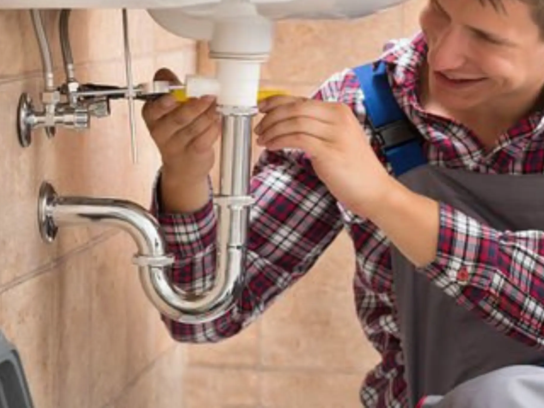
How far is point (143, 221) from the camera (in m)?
2.322
